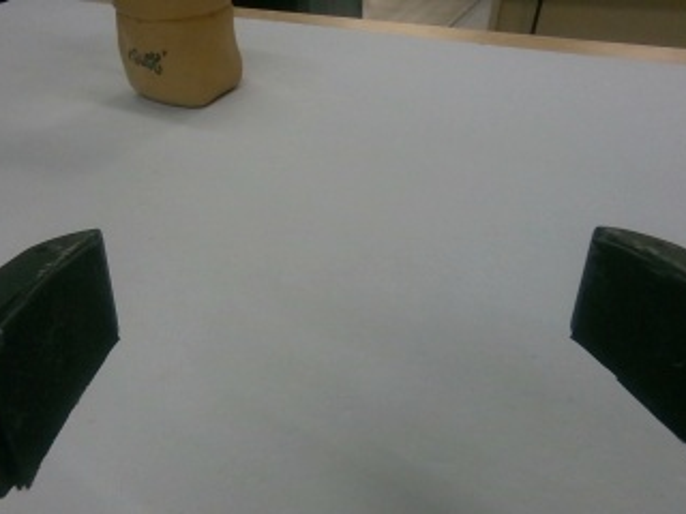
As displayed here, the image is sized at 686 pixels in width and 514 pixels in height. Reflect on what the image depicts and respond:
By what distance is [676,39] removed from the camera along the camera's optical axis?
4.202 feet

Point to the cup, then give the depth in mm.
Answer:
(179,50), 291 mm

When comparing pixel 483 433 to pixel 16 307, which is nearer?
pixel 16 307

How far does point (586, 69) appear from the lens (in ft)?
1.084

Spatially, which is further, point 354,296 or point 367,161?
point 367,161

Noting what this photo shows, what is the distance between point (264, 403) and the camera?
0.150m

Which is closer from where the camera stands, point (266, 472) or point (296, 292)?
point (266, 472)

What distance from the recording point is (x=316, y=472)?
0.134 m

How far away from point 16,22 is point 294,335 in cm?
56.6

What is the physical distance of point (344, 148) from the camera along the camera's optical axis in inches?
10.51

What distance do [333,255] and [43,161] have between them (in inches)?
7.85

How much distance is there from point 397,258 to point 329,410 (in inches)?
2.94

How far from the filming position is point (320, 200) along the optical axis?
23.1cm

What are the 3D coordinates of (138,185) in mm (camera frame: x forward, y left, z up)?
(248, 112, 39)

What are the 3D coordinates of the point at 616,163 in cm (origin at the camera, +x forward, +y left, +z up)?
(24.1, -13.5, 4.6)

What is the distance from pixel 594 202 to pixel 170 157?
0.223m

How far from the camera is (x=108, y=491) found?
0.130m

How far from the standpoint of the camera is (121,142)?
0.285 meters
